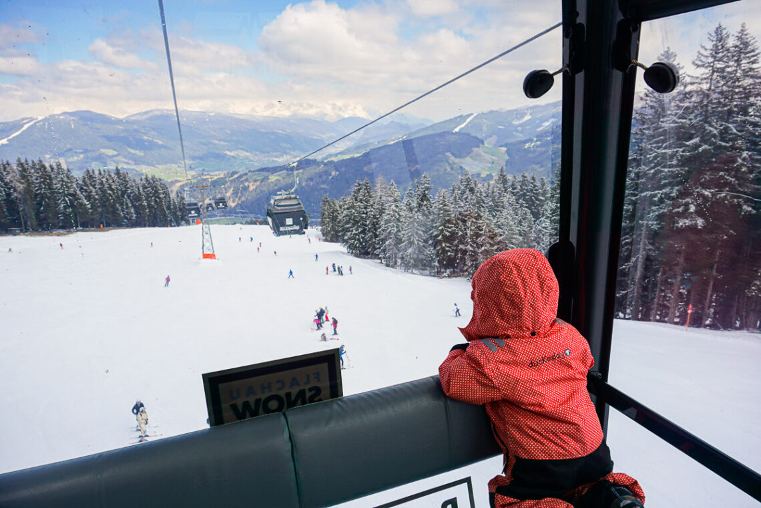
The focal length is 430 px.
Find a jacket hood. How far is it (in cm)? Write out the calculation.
Pixel: (513, 295)
Opposite edges: (468, 339), (548, 261)
Size in pixels = √((548 − 468)² + (339 − 261)²) = 112 px
True size ≈ 30.1 cm
Depth = focal length × true size / size in pixels = 430 × 30.1 / 112 = 115.6 cm
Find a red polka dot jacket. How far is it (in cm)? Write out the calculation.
Pixel: (525, 361)
Opposite edges: (494, 257), (552, 458)
Size in pixels = √((552 − 494)² + (458 − 257)²) = 209 px
True size ≈ 55.8 cm
Depth = focal length × true size / size in pixels = 430 × 55.8 / 209 = 114.8 cm
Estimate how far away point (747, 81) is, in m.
1.254
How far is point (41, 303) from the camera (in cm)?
157.6
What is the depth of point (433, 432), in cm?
121.3
